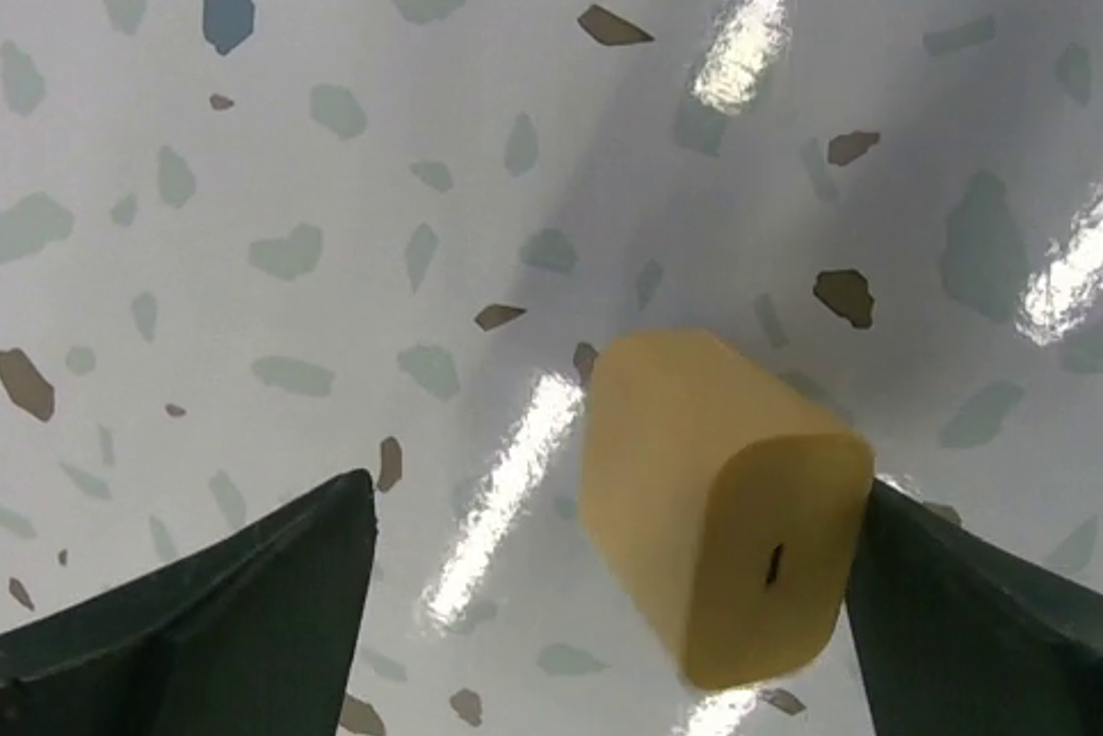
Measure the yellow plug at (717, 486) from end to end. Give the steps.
Real size ≈ 4.7 cm
Edges: (674, 657), (749, 363)
Apparent size = √((749 − 674)² + (657 − 363)²) = 303 px
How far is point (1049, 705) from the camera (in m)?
0.078
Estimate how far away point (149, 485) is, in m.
0.216
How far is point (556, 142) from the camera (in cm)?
16.0
